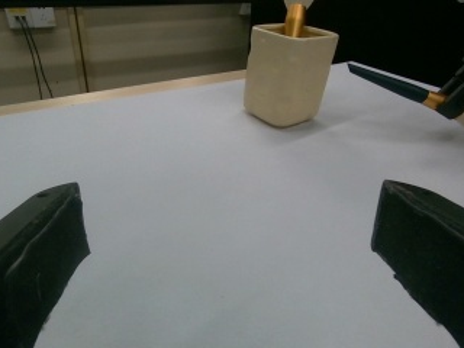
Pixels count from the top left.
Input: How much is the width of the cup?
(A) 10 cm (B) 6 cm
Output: A
